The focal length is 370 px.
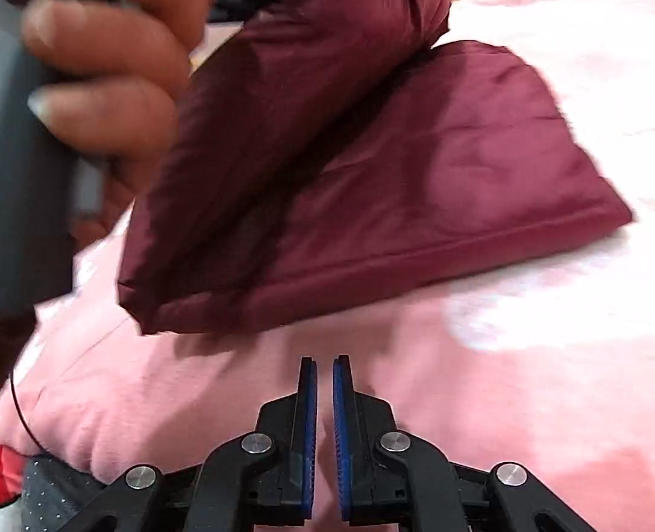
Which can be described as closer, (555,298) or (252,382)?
(555,298)

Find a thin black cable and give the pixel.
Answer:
(21, 416)

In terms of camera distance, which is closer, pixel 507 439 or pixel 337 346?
pixel 507 439

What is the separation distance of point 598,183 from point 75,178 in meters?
0.177

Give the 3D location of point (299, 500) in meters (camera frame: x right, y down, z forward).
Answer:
(-0.006, 0.046, 0.062)

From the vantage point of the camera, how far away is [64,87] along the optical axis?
2.14 inches

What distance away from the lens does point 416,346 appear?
14.5cm

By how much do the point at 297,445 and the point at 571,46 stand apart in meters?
0.468

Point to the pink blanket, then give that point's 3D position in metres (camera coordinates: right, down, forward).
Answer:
[595, 355], at (0.096, 0.031, 0.105)

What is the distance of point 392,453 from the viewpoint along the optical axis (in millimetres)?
71

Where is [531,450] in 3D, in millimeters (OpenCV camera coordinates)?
(65, 58, 95)

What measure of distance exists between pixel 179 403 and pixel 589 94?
36.1cm

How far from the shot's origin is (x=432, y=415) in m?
0.121

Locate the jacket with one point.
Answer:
(384, 162)

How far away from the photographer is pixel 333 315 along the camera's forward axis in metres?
0.179

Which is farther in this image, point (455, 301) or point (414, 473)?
point (455, 301)

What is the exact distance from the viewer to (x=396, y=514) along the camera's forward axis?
0.062 metres

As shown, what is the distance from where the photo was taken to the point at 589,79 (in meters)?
0.234

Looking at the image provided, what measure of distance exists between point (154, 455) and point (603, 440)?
20.1 cm

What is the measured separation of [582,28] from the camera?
333 mm
